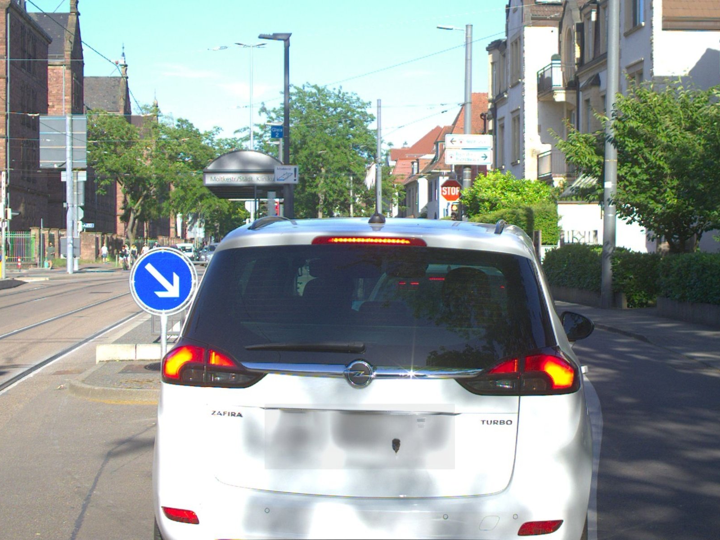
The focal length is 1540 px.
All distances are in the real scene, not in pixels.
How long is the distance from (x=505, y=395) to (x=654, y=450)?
261 inches

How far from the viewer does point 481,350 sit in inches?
230

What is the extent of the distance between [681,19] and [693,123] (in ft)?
56.8

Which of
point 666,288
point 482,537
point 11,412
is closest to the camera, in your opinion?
point 482,537

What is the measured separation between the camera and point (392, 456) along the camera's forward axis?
5828mm

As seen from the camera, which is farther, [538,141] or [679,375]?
[538,141]

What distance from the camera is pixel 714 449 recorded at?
1205 cm

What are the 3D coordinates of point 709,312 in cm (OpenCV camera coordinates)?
(645, 78, 2847)

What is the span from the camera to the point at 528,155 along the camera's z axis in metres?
70.2

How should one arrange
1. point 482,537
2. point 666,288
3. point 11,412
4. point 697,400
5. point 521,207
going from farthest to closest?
point 521,207
point 666,288
point 697,400
point 11,412
point 482,537

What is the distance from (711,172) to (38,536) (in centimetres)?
2382

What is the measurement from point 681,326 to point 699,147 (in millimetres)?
4398

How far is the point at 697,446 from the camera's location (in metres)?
12.2

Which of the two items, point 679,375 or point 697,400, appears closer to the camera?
point 697,400

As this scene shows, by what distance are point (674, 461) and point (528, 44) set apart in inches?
2353

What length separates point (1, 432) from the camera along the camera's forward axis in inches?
488

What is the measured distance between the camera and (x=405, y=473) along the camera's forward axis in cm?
580

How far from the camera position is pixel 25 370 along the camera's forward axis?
18255 millimetres

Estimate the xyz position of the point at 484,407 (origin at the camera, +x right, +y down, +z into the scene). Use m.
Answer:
(0.47, 0.51, 5.77)

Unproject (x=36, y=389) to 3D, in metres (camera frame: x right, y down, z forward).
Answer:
(-3.30, 1.21, 15.71)

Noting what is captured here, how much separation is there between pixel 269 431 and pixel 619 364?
14704 mm

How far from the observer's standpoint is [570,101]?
66884 mm

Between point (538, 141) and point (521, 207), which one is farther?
point (538, 141)
